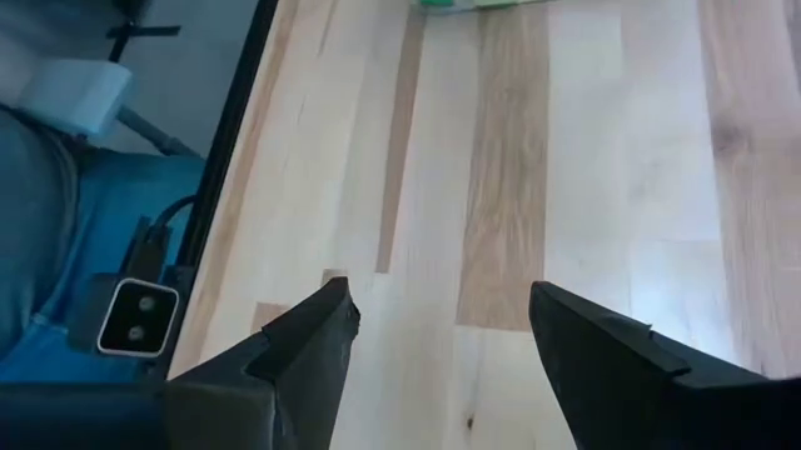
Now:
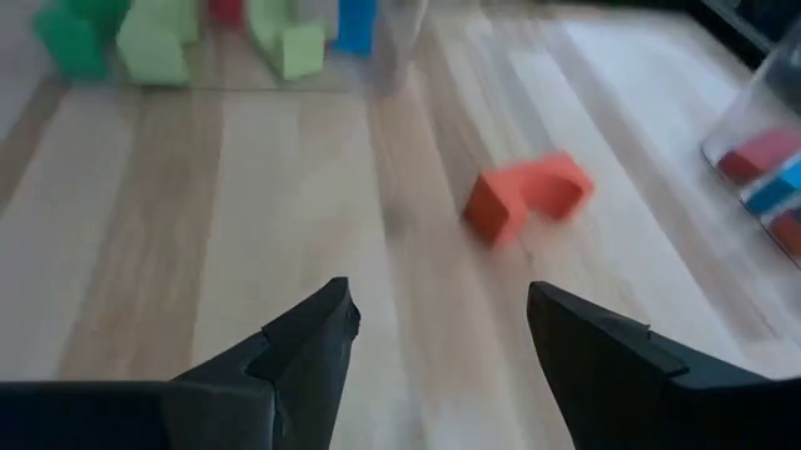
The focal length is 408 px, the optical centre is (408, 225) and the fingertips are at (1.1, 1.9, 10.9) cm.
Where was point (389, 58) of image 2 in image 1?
out of view
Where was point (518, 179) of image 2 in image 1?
out of view
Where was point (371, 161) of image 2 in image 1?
[701, 71]
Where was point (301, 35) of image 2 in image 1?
out of view
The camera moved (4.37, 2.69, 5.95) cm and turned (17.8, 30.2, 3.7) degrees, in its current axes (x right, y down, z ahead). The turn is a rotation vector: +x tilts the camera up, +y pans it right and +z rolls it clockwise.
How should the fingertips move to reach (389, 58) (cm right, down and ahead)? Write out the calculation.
Same point in image 1: out of view, so can't triangulate
Depth ≈ 29.0 cm
Right of the camera = (x - centre x) × depth / focal length = (389 - 408) × 29.0 / 408 = -1.4 cm
Down from the camera = (y - centre y) × depth / focal length = (58 - 225) × 29.0 / 408 = -11.9 cm
From the fingertips = (right, down, depth) - fingertips = (-1.4, -11.9, 29.0) - (1.1, 1.9, 10.9) = (-2.5, -13.8, 18.1) cm
Is that point where the fingertips would close? no
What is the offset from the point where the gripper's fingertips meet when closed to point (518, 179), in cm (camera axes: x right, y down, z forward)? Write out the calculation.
Same point in image 1: out of view, so can't triangulate
Depth ≈ 21.6 cm
Right of the camera = (x - centre x) × depth / focal length = (518 - 408) × 21.6 / 408 = 5.8 cm
Down from the camera = (y - centre y) × depth / focal length = (179 - 225) × 21.6 / 408 = -2.4 cm
From the fingertips = (right, down, depth) - fingertips = (5.8, -2.4, 21.6) - (1.1, 1.9, 10.9) = (4.7, -4.3, 10.7) cm
Is that point where the fingertips would close? no
